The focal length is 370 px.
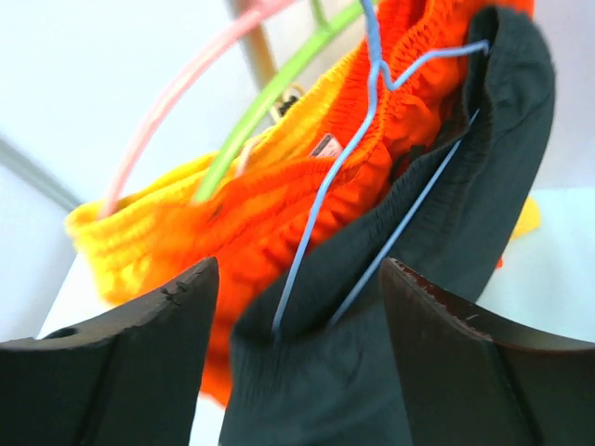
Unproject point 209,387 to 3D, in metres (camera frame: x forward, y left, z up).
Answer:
(0.249, 0.063, -0.112)

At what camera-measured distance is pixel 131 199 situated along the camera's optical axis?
239 mm

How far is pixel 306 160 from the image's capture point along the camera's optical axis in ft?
0.762

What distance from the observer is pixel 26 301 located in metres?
0.757

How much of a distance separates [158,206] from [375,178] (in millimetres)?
154

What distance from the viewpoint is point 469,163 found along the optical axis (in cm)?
24.9

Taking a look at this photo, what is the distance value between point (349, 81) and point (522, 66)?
0.391 ft

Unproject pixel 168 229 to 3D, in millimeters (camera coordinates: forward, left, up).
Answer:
(188, 69, -2)

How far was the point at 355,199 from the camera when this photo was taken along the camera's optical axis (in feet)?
0.873

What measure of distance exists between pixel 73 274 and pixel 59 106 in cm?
37.9

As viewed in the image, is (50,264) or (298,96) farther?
(50,264)

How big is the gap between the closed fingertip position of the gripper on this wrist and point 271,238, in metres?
0.081

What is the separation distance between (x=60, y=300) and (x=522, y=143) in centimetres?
87.0

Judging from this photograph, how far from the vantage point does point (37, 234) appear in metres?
0.785

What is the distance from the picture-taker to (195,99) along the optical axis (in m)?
0.552

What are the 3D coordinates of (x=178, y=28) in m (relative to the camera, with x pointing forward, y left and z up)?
(0.455, 0.155, 0.249)

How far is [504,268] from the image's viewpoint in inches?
22.73

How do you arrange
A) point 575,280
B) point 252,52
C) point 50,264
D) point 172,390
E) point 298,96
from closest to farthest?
point 172,390 < point 252,52 < point 298,96 < point 575,280 < point 50,264

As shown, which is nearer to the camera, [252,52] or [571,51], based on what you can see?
[252,52]

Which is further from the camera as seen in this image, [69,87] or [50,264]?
[50,264]

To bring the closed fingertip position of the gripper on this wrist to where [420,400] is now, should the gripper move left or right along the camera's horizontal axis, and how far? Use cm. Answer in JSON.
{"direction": "right", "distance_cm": 3.5}

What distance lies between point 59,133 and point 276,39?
1.521 feet

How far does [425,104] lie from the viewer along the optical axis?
0.269 meters

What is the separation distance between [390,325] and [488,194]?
0.171m

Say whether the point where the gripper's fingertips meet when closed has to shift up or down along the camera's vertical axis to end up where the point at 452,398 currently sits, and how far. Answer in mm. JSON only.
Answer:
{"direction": "down", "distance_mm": 22}

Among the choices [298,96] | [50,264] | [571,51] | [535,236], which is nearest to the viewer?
[298,96]

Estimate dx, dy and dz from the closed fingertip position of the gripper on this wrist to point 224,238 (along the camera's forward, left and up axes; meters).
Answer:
(0.057, 0.042, 0.010)
